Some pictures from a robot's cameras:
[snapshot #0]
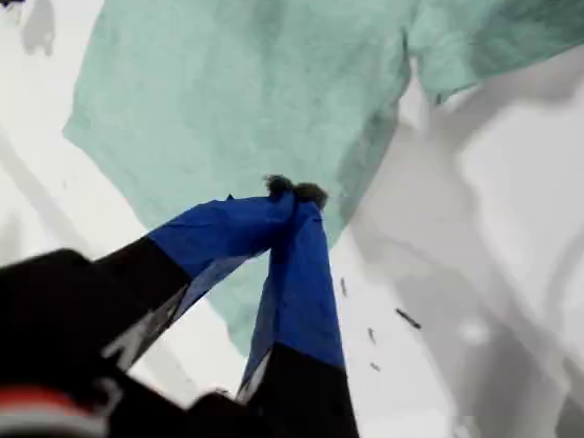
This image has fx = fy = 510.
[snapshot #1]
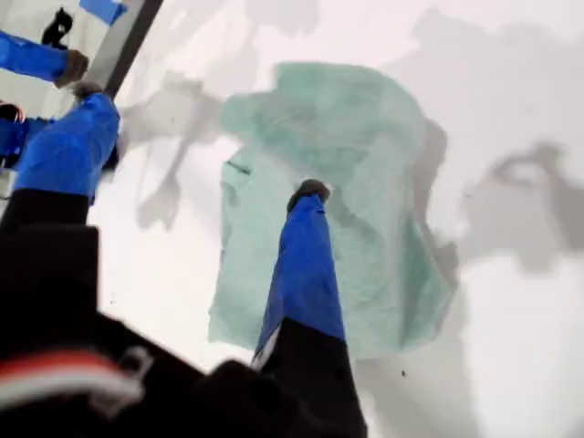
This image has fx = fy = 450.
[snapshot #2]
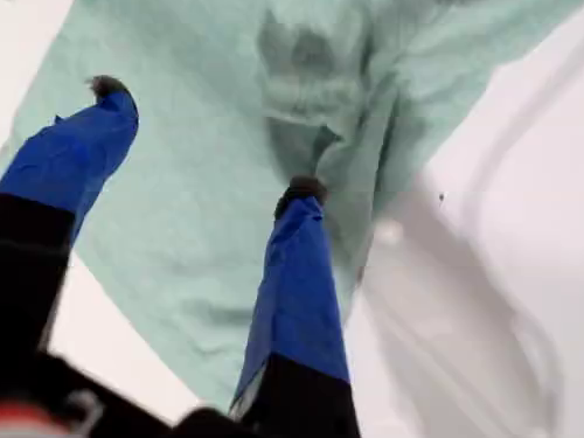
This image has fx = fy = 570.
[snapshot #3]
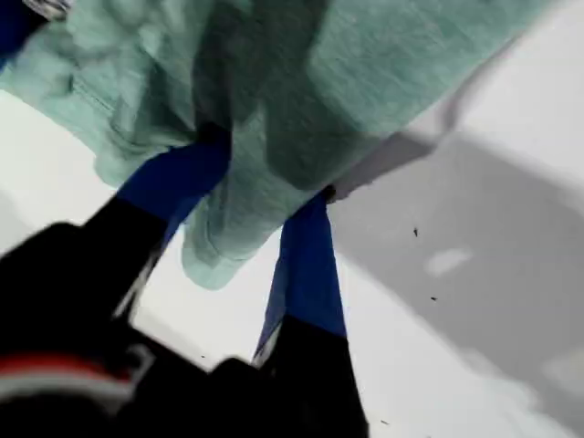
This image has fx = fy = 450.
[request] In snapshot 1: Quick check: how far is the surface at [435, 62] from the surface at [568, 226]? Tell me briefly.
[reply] 14.9 cm
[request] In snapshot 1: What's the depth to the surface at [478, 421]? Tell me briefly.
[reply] 26.3 cm, roughly.
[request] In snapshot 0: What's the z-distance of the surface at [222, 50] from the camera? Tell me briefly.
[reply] 34.1 cm from the camera.
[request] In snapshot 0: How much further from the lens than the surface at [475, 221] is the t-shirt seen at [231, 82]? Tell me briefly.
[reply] 7.8 cm, approximately.
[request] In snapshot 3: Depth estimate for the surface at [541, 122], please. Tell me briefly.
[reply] 10.1 cm or so.
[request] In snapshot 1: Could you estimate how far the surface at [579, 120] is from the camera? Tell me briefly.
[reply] Close to 27.2 cm.
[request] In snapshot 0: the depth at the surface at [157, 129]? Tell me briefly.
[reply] Its depth is about 38.8 cm.
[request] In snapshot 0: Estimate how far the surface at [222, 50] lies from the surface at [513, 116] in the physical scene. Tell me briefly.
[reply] I'd say 18.7 cm.
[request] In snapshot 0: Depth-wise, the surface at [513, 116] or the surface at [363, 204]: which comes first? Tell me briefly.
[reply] Pretty sure it's the surface at [513, 116].
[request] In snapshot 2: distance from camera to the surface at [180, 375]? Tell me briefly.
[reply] 36.7 cm from the camera.
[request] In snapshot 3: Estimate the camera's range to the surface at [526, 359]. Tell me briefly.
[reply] 15.0 cm from the camera.
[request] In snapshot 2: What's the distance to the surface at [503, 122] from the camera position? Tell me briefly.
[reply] Maybe 24.2 cm.
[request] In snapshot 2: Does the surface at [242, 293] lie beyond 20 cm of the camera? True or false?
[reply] True
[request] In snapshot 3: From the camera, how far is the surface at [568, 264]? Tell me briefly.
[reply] That's 12.0 cm.
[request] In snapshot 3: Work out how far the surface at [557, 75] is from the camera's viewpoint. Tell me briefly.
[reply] Roughly 9.5 cm from the viewpoint.
